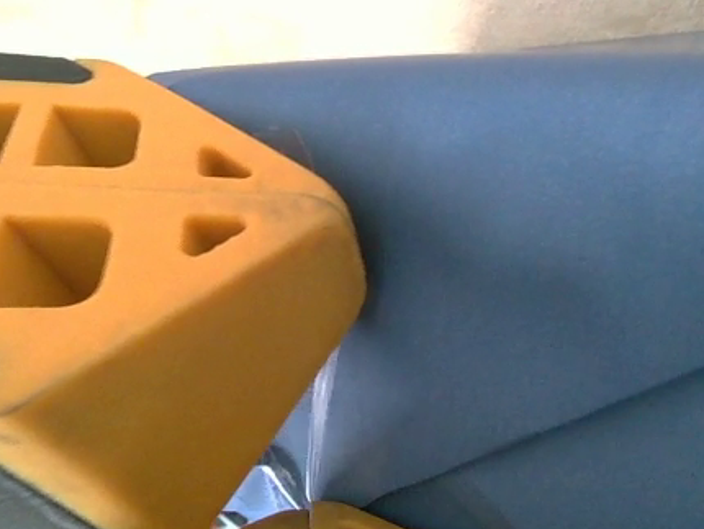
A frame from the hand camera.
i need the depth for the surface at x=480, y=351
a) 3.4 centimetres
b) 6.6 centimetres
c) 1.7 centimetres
b
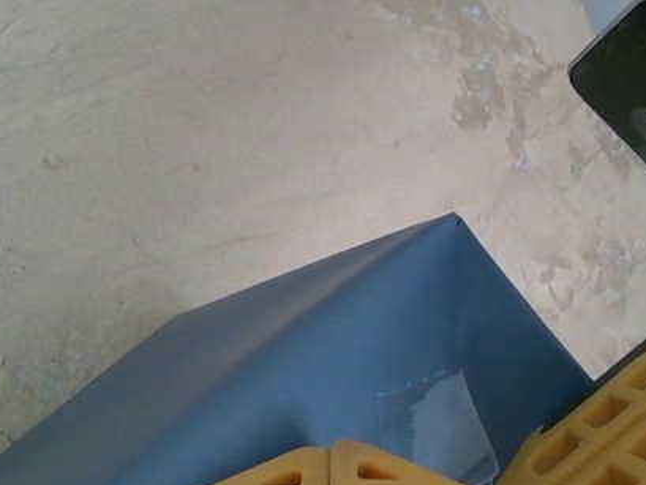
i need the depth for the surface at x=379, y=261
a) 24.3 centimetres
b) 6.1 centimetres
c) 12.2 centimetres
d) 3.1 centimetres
c
